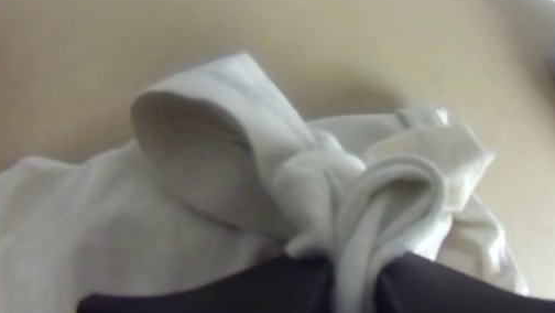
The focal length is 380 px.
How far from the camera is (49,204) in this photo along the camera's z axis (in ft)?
0.613

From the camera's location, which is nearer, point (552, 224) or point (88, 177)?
point (88, 177)

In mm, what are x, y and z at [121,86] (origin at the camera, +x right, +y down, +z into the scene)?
(-105, -45, 236)

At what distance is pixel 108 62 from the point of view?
23.8cm

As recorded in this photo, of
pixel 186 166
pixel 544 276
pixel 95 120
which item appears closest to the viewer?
pixel 186 166

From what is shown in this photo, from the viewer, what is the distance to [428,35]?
0.313m

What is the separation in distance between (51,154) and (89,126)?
0.105ft

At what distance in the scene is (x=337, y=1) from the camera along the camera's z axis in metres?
0.300

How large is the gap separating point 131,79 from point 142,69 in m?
0.010

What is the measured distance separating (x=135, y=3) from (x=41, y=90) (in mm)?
95

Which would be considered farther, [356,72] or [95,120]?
[356,72]

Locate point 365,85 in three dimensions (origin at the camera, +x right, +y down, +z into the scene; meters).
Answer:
(0.065, -0.054, 0.279)

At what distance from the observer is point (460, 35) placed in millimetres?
326

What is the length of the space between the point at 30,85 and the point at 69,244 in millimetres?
117

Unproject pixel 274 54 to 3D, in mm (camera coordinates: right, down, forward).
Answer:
(-3, -73, 269)

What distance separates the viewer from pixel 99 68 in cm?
23.6

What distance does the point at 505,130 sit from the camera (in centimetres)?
30.1

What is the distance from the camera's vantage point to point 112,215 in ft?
0.623

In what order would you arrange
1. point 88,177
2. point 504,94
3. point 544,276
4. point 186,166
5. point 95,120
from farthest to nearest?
1. point 504,94
2. point 544,276
3. point 95,120
4. point 88,177
5. point 186,166

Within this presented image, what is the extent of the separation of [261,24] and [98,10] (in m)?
0.127

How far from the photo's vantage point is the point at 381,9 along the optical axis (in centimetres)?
31.0

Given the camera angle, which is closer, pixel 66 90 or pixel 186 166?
pixel 186 166

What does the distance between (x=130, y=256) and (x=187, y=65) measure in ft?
0.432
